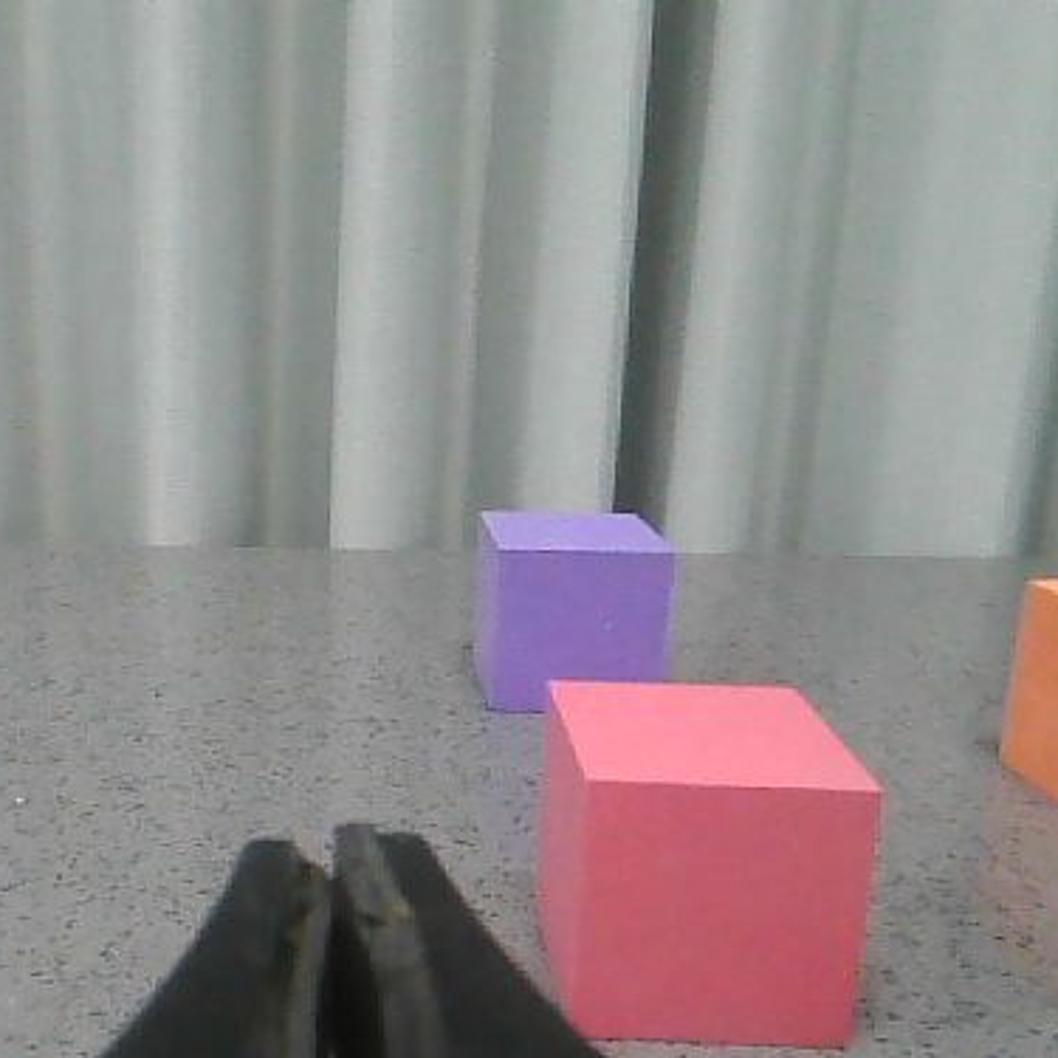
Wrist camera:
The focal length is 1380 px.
Which vertical direction in the frame gets the pinkish-red cube at (709, 816) over to the purple cube at (579, 585)?

up

Thinking about the pinkish-red cube at (709, 816), would the purple cube at (579, 585) need to go farther away from the camera or closer to the camera to end up in the same spot?

closer

With the gripper fingers opening to 2 inches, is the pinkish-red cube at (709, 816) too wide to fit between them? Reply YES or NO.

YES

